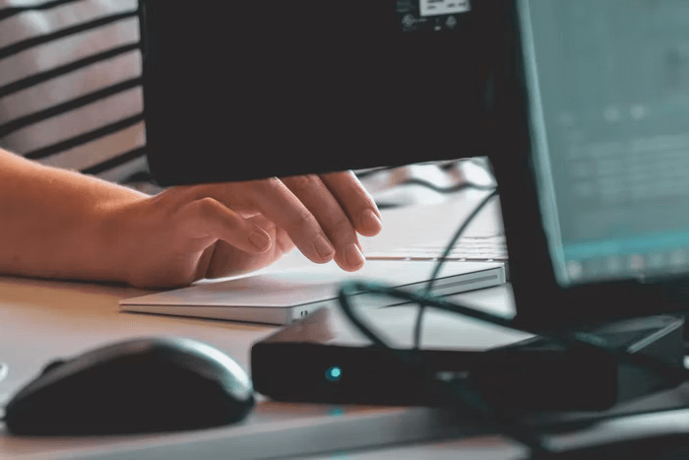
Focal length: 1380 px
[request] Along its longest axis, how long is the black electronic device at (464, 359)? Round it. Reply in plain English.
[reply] Around 0.17 m long.
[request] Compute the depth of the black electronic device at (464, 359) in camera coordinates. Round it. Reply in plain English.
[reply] Looks like 0.53 m.
